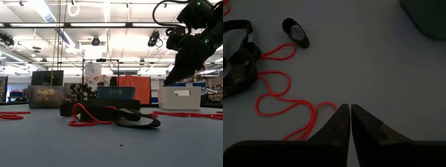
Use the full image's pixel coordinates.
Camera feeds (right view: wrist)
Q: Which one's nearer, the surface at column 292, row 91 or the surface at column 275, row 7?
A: The surface at column 292, row 91.
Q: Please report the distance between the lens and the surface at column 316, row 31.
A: 24.4 cm.
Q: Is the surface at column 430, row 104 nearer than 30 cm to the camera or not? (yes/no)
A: Yes.
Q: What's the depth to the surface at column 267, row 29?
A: 25.9 cm.
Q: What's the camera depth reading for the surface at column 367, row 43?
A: 22.3 cm.
